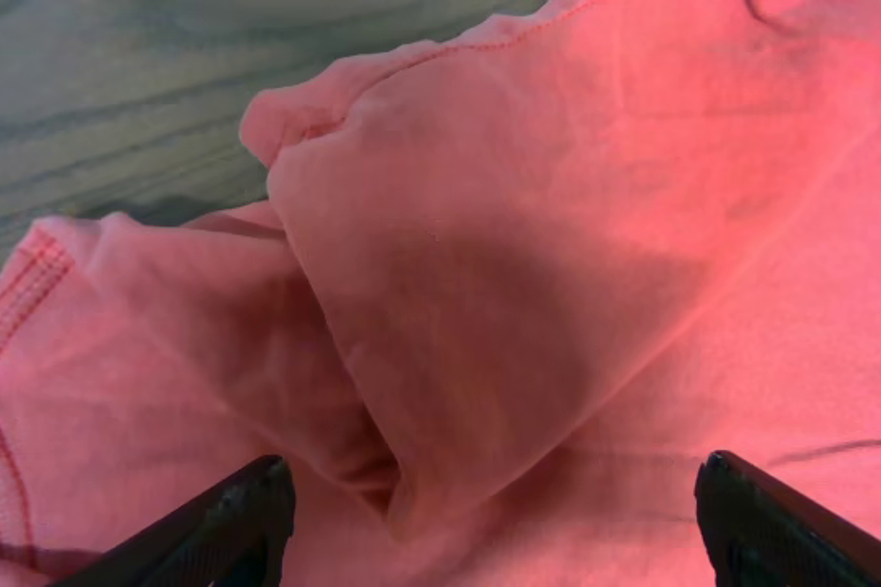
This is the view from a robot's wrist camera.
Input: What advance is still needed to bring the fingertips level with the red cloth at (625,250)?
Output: 71 millimetres
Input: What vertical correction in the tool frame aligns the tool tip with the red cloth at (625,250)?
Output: up 17 millimetres
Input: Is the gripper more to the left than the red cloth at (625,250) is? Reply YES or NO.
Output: YES
